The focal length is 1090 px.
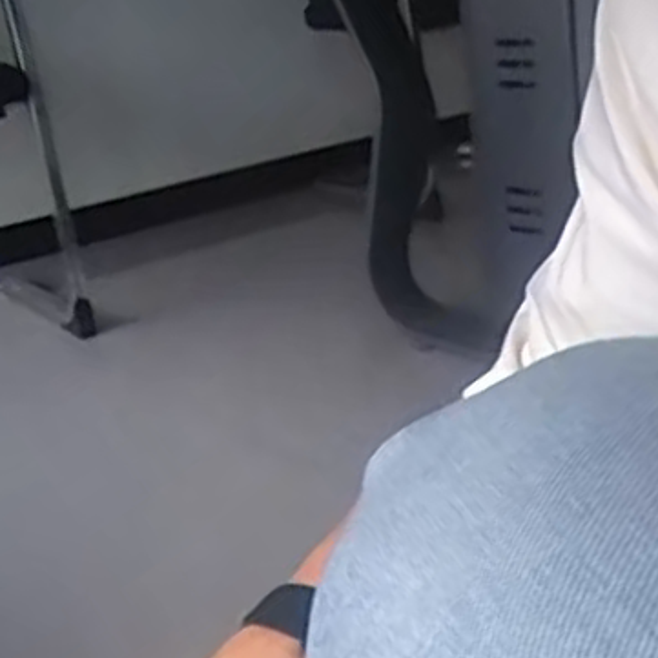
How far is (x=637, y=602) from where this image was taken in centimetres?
16.4

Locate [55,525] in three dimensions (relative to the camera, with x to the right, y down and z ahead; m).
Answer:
(-0.565, 0.408, 2.284)

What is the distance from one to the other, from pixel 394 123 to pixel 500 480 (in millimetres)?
1327

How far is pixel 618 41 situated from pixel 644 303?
8.2cm

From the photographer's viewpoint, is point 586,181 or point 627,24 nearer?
point 627,24

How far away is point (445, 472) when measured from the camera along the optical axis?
0.20m

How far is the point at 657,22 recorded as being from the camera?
29.2cm

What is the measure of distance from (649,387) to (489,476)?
33 mm

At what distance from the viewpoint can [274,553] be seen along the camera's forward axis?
261.7 cm

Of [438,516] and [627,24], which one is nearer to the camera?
[438,516]

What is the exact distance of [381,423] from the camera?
8.979 ft

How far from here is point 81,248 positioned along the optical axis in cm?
234.7

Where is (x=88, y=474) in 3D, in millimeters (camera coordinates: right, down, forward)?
(-511, 311, 2345)

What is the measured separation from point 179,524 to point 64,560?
11.02 inches

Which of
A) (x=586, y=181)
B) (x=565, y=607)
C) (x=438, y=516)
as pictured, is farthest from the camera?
(x=586, y=181)

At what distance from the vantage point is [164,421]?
2.44 metres

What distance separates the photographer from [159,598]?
97.66 inches

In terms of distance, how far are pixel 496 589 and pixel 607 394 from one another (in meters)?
0.04

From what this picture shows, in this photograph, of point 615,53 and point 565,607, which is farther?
point 615,53

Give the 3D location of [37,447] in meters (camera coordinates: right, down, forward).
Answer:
(-0.592, 0.241, 2.246)

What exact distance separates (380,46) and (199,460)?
129.4cm

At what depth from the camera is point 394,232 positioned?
4.956ft

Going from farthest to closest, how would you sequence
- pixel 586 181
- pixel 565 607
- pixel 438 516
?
1. pixel 586 181
2. pixel 438 516
3. pixel 565 607
